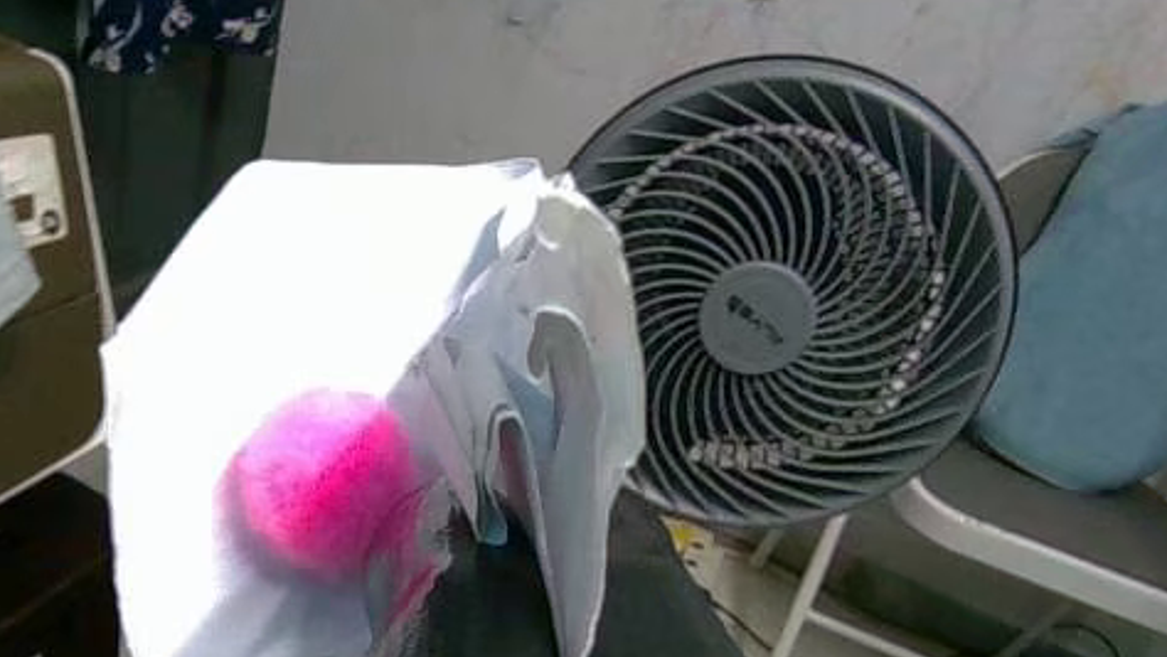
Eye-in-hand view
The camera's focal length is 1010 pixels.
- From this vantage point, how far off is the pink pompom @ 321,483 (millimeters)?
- 112 mm
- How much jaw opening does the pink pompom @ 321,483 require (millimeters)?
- 22 mm
